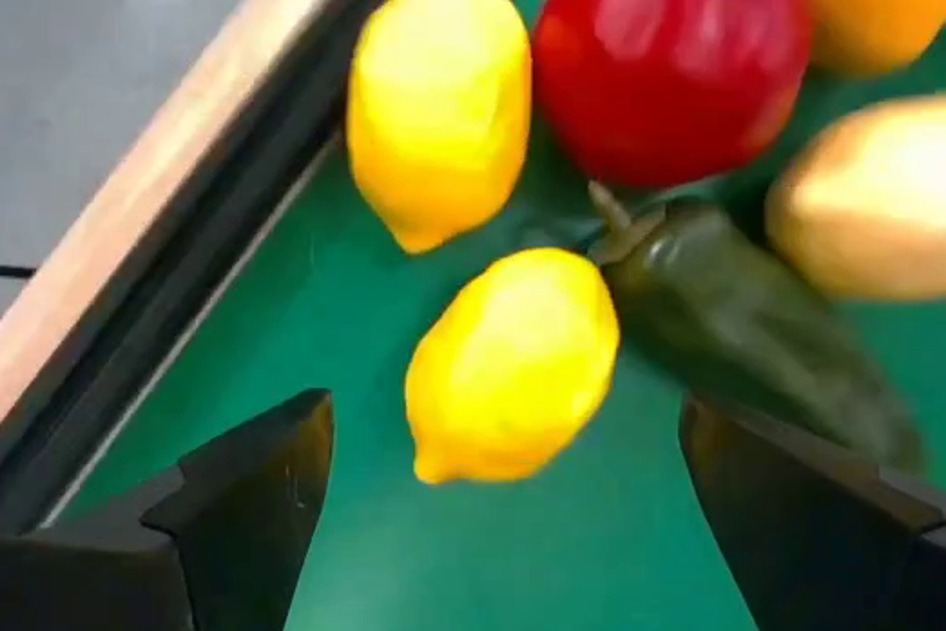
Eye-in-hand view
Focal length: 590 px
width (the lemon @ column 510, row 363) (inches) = 2
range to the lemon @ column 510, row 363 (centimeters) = 14
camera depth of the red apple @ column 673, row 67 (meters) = 0.13
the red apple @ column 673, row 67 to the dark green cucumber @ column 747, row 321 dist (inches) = 3
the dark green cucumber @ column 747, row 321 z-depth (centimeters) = 16
